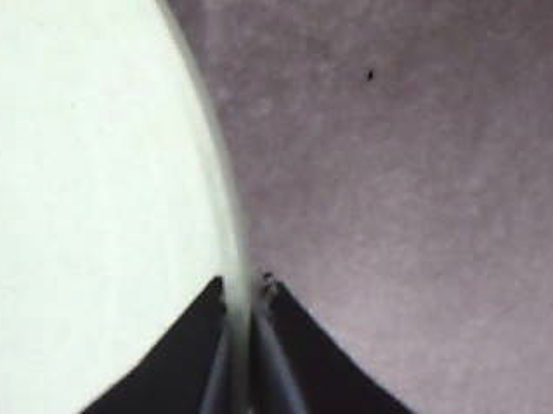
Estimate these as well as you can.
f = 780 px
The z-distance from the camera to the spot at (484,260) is 36.5 centimetres.
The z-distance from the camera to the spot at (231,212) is 12.0 centimetres.
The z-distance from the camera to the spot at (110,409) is 8.7 centimetres.
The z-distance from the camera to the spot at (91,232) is 16.2 centimetres.
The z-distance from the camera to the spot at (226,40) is 39.6 centimetres.
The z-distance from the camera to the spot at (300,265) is 38.9 centimetres.
